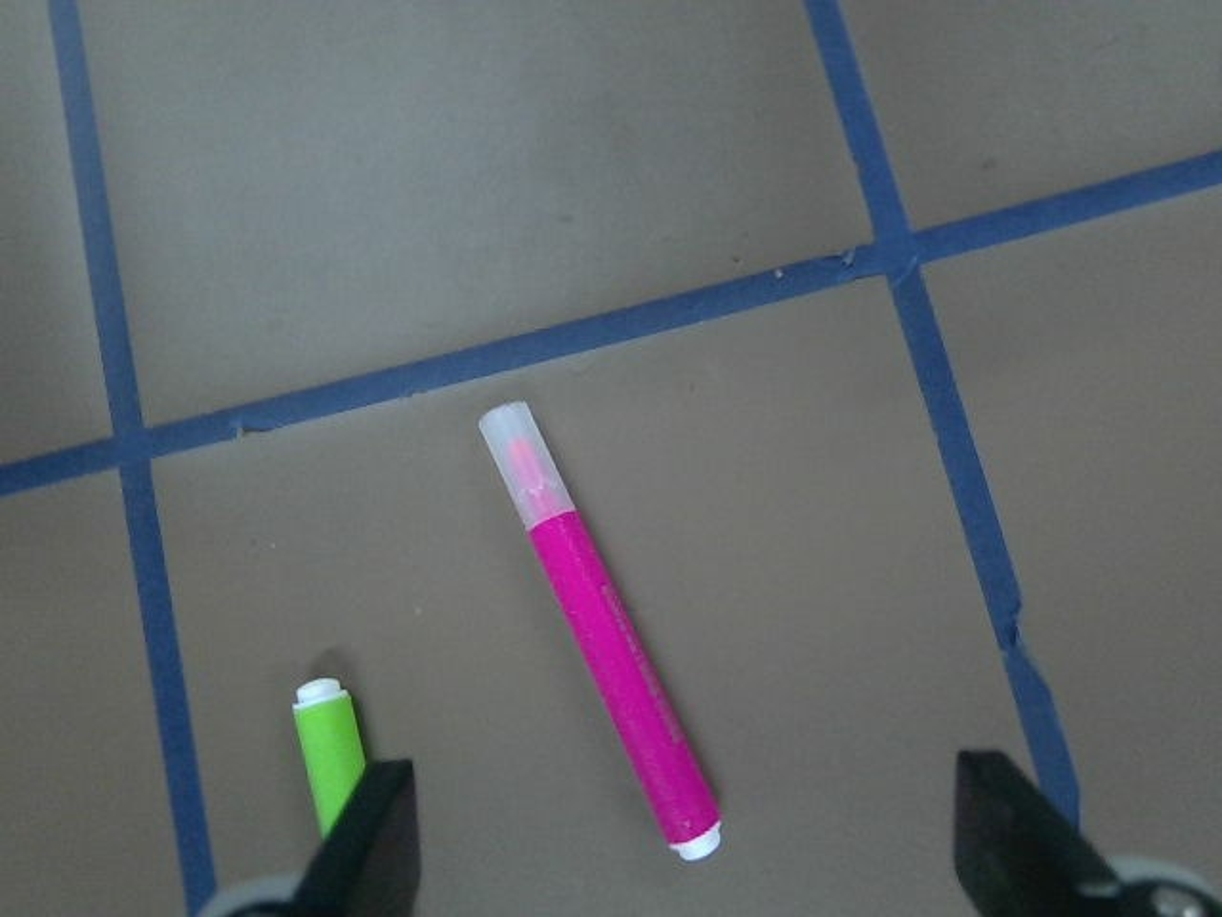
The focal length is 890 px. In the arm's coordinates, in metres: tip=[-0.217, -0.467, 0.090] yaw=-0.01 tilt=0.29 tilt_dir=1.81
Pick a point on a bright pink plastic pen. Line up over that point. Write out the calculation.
Bright pink plastic pen: at (652, 734)
Going straight down, the gripper lands at: (684, 721)
Offset right in the picture ~ -0.009 m
Offset up in the picture ~ -0.002 m
Picture right, in the arm's axes = (cos(yaw), sin(yaw)) = (cos(-0.01), sin(-0.01)) = (1.000, -0.010)
Picture up, in the arm's axes = (-sin(yaw), cos(yaw)) = (0.010, 1.000)
Move = offset right * picture right + offset up * picture up = -0.009 * (1.000, -0.010) + (-0.002) * (0.010, 1.000) = (-0.009, -0.002) m
Goal = tip + move = (-0.217, -0.467) + (-0.009, -0.002) = (-0.226, -0.469) m
Length of the move = sqrt((-0.009)**2 + (-0.002)**2) = 0.009 m
Already lined up (within 0.02 m)? 0.009 < 0.02, so yes
